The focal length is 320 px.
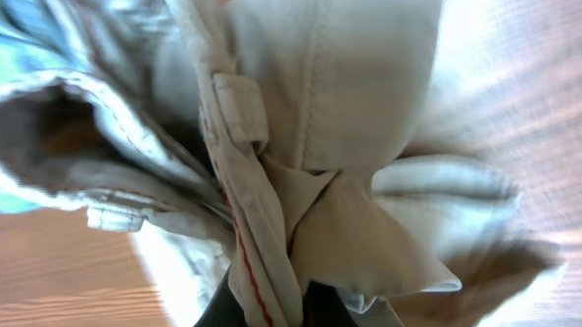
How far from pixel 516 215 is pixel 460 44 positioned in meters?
0.126

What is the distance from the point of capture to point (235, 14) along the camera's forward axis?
0.223 meters

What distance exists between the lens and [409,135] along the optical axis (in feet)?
0.754

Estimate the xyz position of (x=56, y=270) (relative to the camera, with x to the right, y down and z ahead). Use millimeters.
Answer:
(-302, 138, 400)

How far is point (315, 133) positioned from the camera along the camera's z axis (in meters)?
0.222

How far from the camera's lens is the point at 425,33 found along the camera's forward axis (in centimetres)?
20.9

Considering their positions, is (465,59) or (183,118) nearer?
(465,59)

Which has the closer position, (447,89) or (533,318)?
(447,89)

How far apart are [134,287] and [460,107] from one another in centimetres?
37.9

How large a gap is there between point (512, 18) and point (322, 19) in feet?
0.380

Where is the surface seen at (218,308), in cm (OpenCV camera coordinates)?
(-1.5, 2.9, 6.3)

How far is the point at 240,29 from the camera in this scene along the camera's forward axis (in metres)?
0.218

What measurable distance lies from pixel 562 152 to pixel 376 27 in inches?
5.71

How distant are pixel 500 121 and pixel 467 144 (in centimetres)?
2.4

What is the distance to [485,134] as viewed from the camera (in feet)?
0.711

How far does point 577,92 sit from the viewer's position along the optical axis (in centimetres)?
19.6

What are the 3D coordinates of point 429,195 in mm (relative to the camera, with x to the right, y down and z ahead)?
(104, 24, 240)

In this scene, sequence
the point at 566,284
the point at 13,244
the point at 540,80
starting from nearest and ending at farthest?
1. the point at 540,80
2. the point at 566,284
3. the point at 13,244

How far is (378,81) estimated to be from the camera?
0.723 feet

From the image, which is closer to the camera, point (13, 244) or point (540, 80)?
point (540, 80)

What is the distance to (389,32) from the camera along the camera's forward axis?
0.695ft

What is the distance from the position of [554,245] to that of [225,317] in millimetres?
259

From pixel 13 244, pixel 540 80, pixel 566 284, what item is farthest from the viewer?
pixel 13 244
